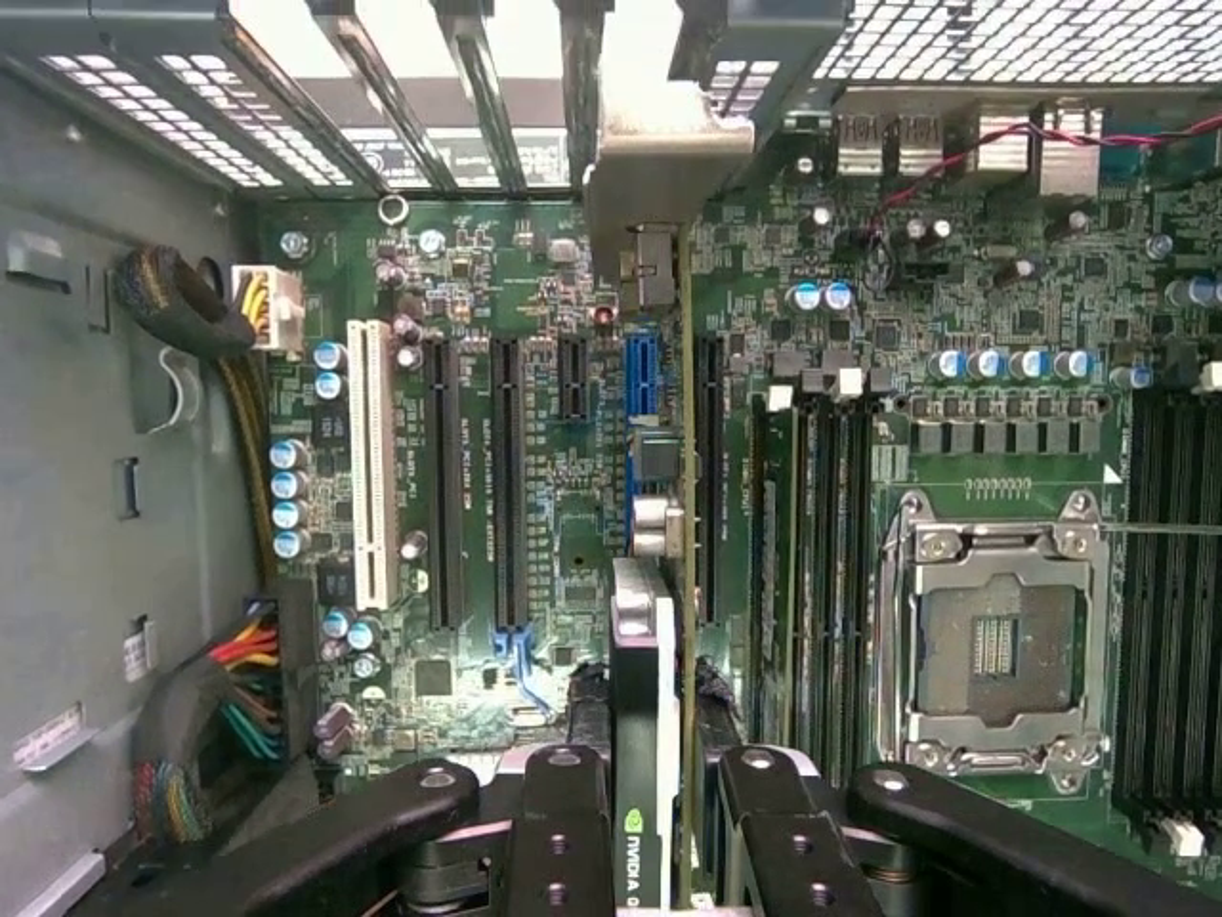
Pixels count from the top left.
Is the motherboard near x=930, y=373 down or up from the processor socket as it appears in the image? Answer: up
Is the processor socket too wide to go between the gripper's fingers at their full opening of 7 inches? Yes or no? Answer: no
